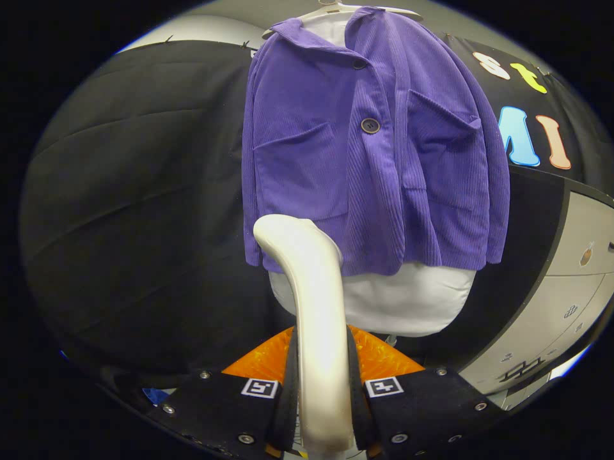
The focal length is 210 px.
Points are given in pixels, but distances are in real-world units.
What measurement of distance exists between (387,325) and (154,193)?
78.7 centimetres

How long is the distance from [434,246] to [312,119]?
0.238 meters

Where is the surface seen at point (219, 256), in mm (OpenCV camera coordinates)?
(-378, 126, 837)

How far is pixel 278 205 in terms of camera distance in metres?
0.303

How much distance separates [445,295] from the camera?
212mm

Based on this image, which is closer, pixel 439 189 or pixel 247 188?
pixel 439 189

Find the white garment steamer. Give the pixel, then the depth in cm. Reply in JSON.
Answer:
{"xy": [314, 306], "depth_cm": 11.1}

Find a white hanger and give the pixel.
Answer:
(340, 9)

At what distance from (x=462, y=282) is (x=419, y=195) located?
5.62 inches

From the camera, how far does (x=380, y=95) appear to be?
0.188 meters

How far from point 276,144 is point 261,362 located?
0.933ft

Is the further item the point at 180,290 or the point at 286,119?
the point at 180,290

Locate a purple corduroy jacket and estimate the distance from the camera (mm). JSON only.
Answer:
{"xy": [375, 153], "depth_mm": 199}

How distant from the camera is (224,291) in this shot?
859mm

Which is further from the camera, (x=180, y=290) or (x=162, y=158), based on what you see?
(x=180, y=290)

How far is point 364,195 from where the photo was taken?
222 mm

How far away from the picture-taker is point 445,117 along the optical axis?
0.154 m

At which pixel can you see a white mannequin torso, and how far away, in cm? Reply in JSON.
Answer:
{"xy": [410, 300], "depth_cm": 23.4}

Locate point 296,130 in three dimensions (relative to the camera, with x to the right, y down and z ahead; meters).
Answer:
(-0.016, -0.157, 0.259)

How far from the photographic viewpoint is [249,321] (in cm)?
92.6

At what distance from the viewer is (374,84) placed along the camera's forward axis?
0.185 metres
